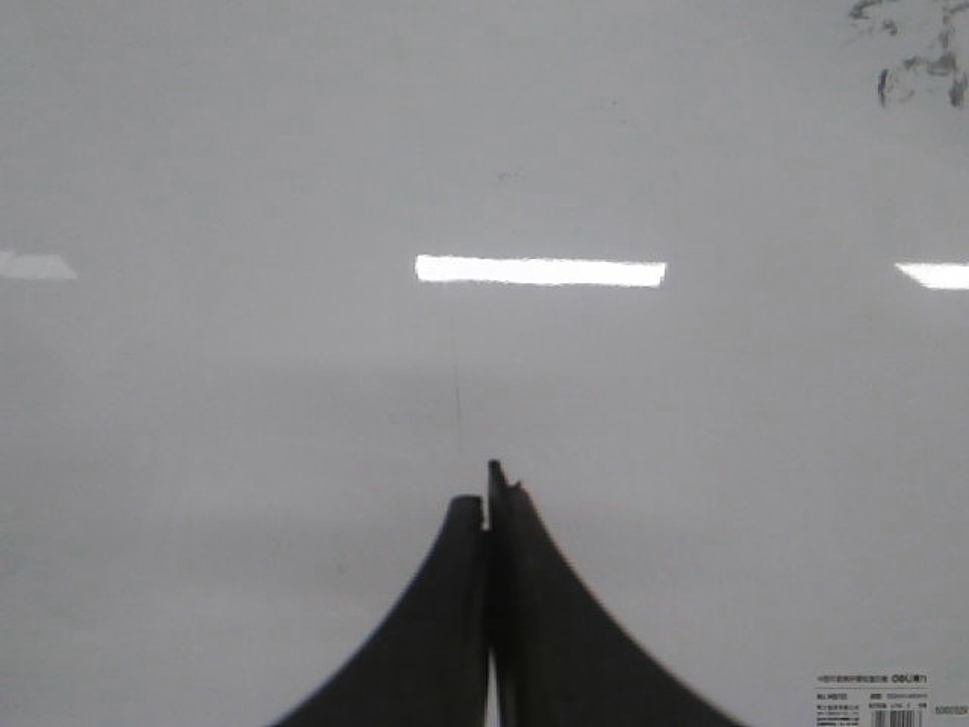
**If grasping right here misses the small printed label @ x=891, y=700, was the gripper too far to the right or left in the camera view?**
left

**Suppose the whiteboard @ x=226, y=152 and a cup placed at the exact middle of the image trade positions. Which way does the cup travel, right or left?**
left

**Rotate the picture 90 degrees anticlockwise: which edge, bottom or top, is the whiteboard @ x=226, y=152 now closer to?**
bottom

